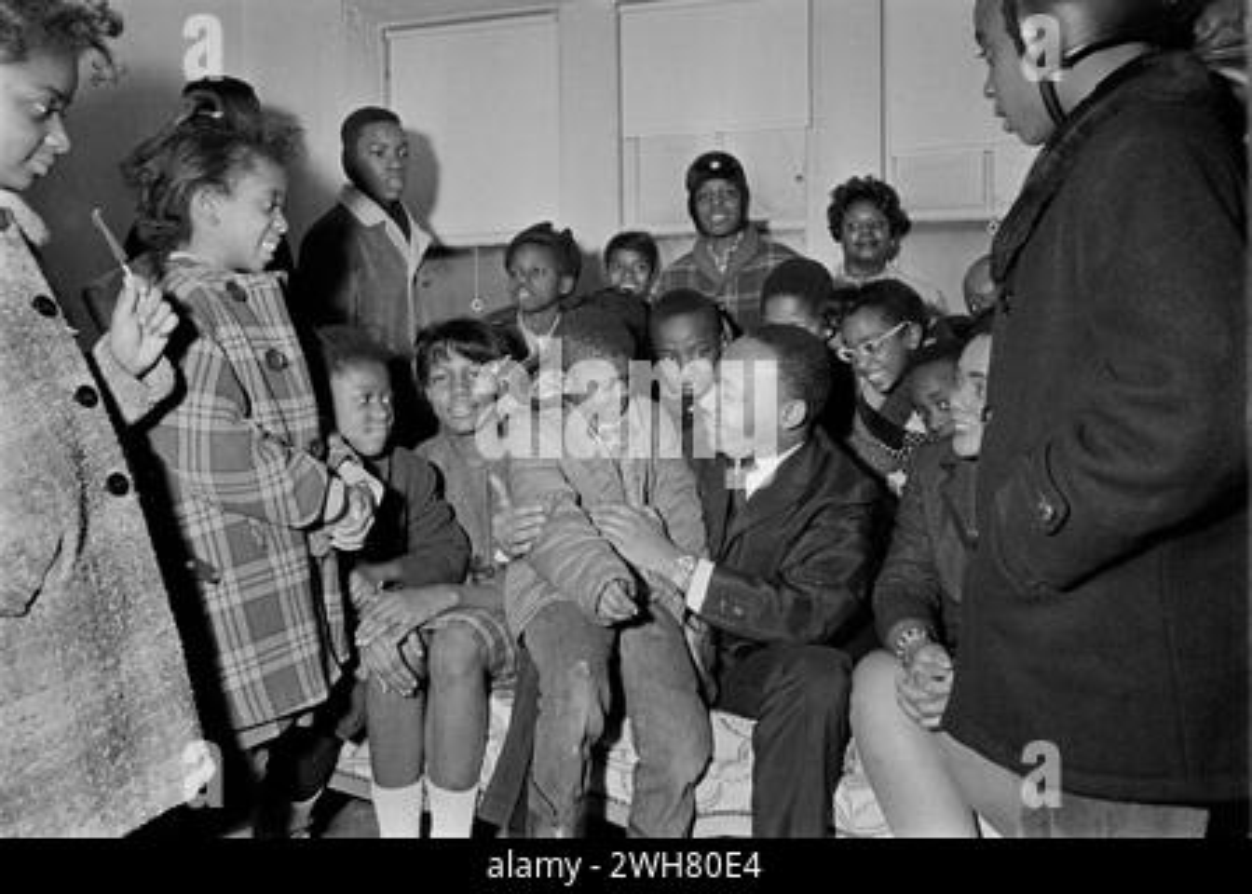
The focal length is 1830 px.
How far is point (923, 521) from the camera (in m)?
3.399
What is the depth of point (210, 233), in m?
3.214
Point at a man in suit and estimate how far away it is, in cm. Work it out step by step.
Location: (778, 574)
Edges: (761, 333), (795, 836)
Apparent size = sqrt((795 - 761)^2 + (836 - 333)^2) = 504 px
Actual size: about 94.2 cm
Depth = focal length * actual size / apparent size = 1830 * 94.2 / 504 = 342.0 cm
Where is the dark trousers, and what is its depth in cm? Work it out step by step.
Location: (792, 733)
Edges: (786, 646), (797, 836)
Apparent size = sqrt((797 - 786)^2 + (836 - 646)^2) = 190 px
Actual size: about 33.9 cm
Depth = focal length * actual size / apparent size = 1830 * 33.9 / 190 = 326.5 cm
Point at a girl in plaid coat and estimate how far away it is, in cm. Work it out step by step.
Location: (244, 442)
Edges: (205, 124), (272, 772)
Apparent size = sqrt((272 - 205)^2 + (772 - 124)^2) = 651 px
Actual size: about 113.6 cm
Depth = focal length * actual size / apparent size = 1830 * 113.6 / 651 = 319.3 cm
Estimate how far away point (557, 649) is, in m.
3.335
